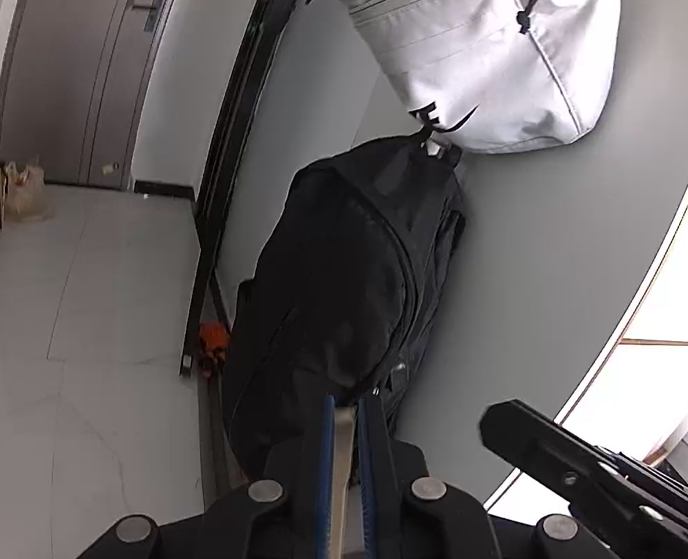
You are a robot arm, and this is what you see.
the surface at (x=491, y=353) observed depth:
0.39 m.
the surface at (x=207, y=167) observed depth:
1.93 m.
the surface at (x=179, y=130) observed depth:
2.04 m.
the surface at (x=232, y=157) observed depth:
0.80 m.
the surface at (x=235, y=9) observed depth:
1.79 m.
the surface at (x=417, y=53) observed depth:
0.28 m.
